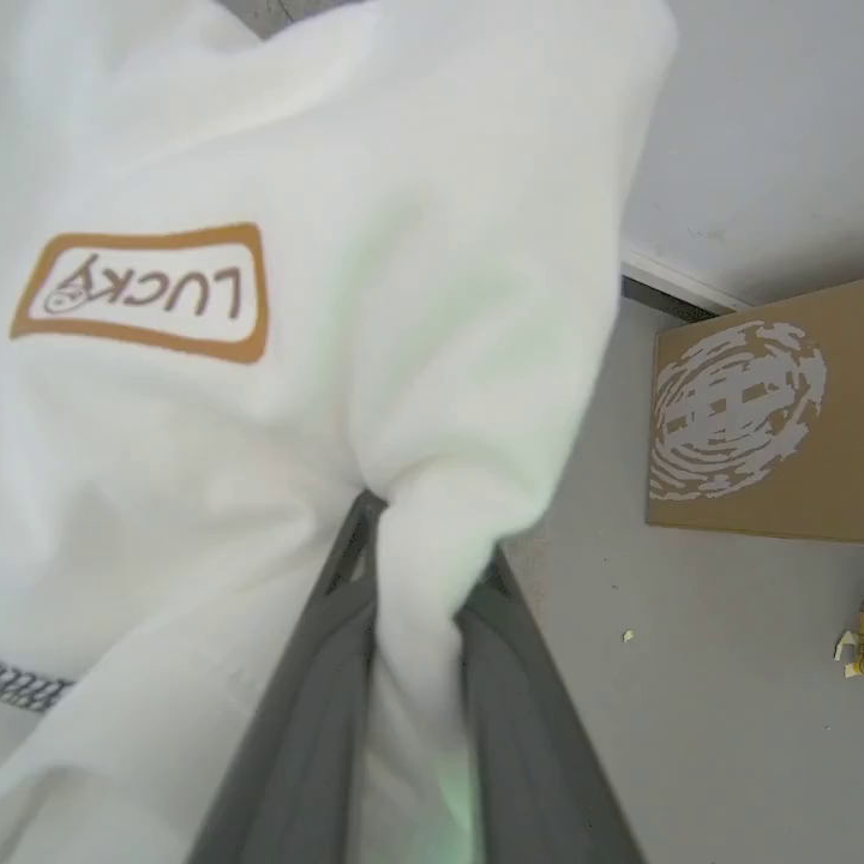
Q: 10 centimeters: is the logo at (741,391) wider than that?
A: yes
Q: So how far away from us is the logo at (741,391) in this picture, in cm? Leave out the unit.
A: 63
